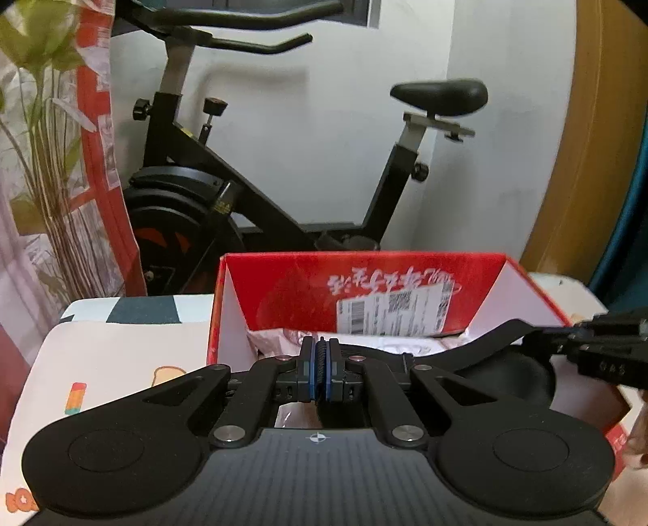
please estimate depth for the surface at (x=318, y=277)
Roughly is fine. 10 in
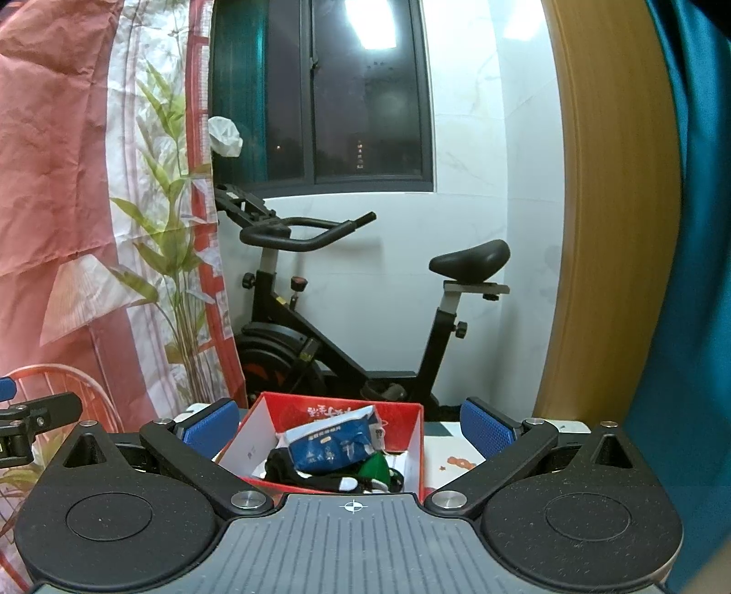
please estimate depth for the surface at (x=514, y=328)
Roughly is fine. 43 in
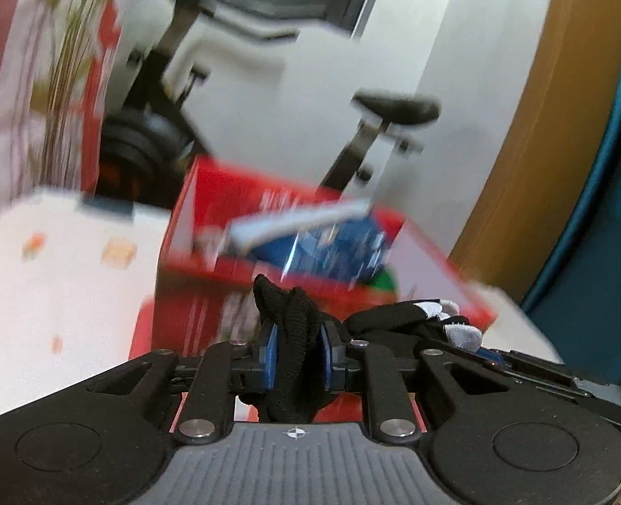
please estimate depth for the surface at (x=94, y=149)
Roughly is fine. 22 in
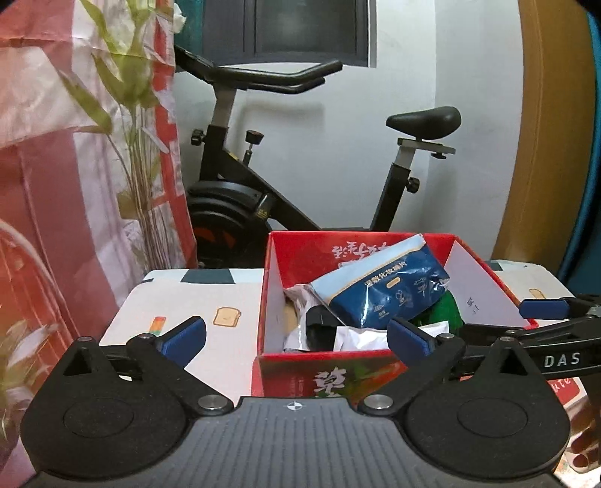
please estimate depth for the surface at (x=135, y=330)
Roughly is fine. 14 in
